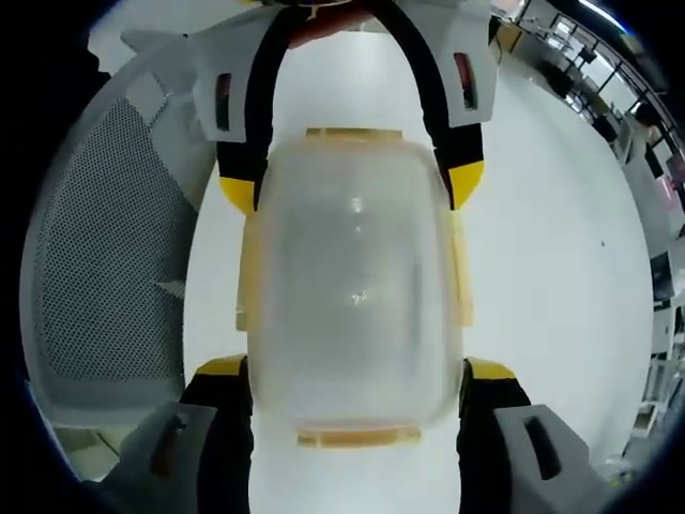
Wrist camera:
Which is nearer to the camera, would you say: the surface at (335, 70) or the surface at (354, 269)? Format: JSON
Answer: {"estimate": "surface at (354, 269)"}
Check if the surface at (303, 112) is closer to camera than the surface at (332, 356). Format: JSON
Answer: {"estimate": false}
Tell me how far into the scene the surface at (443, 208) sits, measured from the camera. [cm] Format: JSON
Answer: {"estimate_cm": 19.5}
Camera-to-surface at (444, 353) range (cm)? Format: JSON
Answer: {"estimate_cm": 16.4}
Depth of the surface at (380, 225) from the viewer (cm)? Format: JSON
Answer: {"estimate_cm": 19.1}
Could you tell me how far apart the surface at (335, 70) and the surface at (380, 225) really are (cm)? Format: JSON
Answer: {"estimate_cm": 27.0}
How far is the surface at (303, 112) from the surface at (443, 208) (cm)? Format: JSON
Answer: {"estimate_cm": 19.2}
